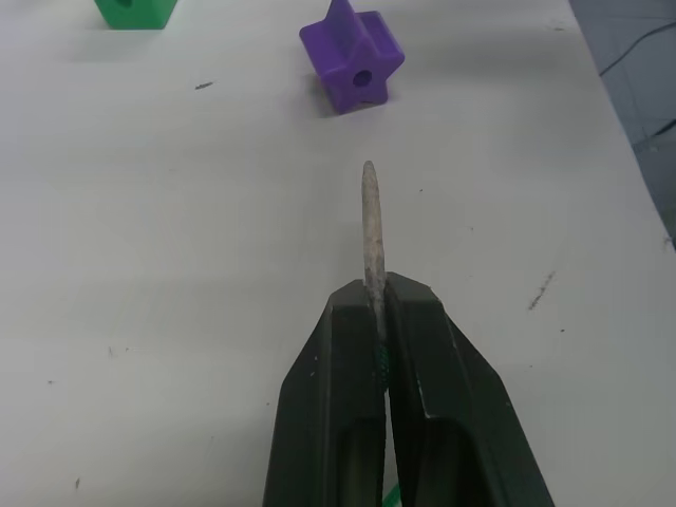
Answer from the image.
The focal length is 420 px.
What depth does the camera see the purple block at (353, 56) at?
14.6cm
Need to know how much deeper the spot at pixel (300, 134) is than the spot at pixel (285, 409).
9.6cm
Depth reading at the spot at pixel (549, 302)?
12.0cm
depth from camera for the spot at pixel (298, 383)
6.7cm
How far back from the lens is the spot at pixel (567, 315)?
11.8cm
